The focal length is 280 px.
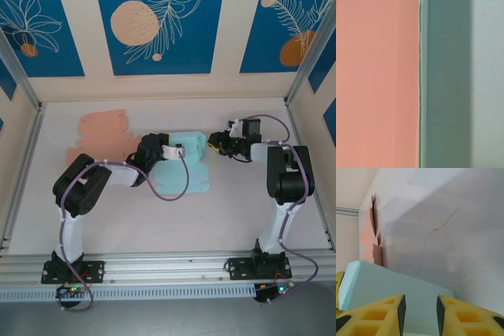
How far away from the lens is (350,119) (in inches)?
15.17

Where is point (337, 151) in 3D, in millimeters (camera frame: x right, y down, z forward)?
(-113, 93, 379)

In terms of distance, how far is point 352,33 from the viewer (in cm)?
38.7

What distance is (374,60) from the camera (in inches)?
15.62

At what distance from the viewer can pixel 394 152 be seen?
15.90 inches

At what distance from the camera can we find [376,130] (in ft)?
1.300

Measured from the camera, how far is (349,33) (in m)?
0.386

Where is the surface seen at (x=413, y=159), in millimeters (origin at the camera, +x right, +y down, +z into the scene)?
(-10, 111, 410)

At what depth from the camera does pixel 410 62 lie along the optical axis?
0.412 m

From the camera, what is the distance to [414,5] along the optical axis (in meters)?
0.414

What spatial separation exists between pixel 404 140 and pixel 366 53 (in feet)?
0.446

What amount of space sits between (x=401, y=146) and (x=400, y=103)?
0.205 ft

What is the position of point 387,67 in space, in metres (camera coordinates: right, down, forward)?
(-0.046, -0.024, 0.402)

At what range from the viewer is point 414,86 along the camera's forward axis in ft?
1.356

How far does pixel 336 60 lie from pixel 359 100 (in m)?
0.064
